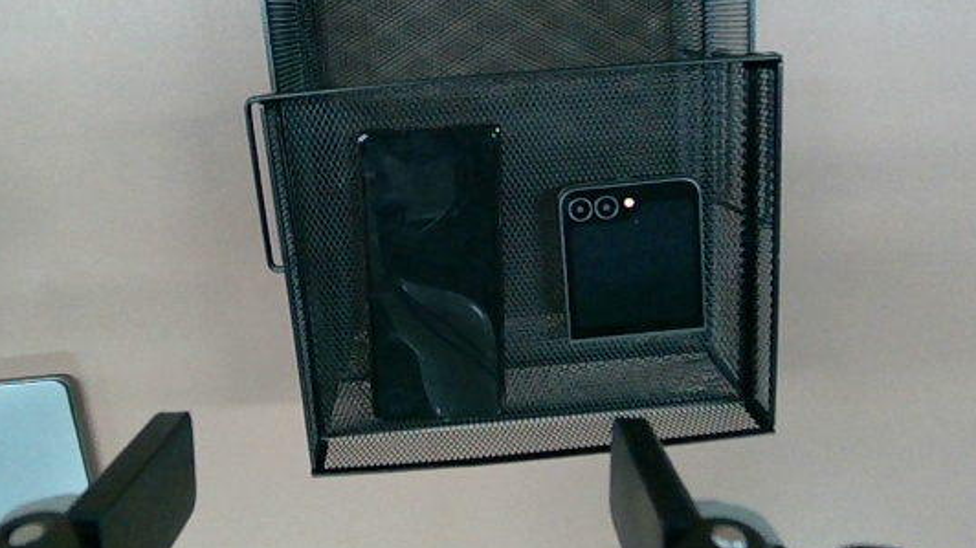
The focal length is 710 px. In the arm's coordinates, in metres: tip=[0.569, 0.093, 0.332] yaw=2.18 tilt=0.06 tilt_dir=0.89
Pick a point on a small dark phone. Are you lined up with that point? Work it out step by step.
Small dark phone: at (428, 178)
Spot straight below the gripper: (423, 229)
Offset right in the image ~ 0.003 m
Offset up in the image ~ 0.026 m
Image right, in the arm's axes = (cos(yaw), sin(yaw)) = (cos(2.18), sin(2.18)) = (-0.572, 0.820)
Image up, in the arm's axes = (-sin(yaw), cos(yaw)) = (-0.820, -0.572)
Move = offset right * image right + offset up * image up = 0.003 * (-0.572, 0.820) + 0.026 * (-0.820, -0.572) = (-0.023, -0.012) m
New position = tip + move = (0.569, 0.093) + (-0.023, -0.012) = (0.546, 0.081) m
Length of the move = sqrt((-0.023)**2 + (-0.012)**2) = 0.026 m
Lined up (within 0.02 m)? 0.026 >= 0.02, so no
